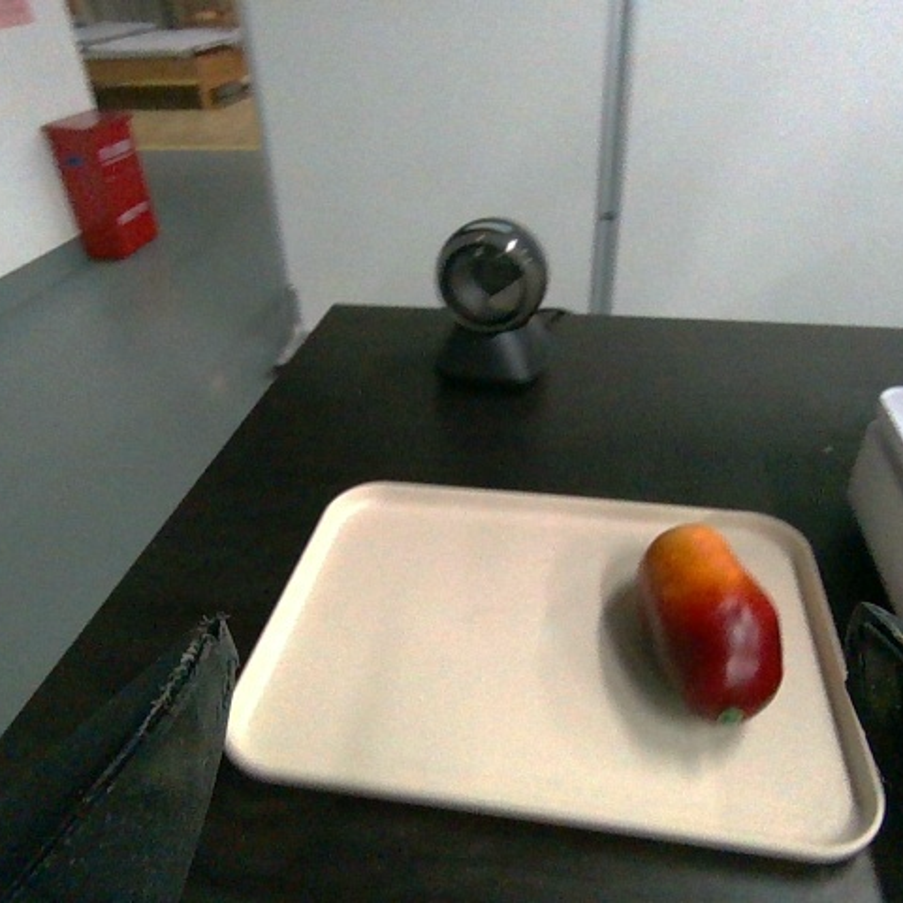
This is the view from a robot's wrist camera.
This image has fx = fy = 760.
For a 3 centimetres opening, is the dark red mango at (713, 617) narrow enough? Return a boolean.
false
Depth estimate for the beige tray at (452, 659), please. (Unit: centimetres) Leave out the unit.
41.0
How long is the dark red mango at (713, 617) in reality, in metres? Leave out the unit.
0.106
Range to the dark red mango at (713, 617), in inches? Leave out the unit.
13.9
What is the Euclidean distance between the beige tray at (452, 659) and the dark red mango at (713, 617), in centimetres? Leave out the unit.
14.0
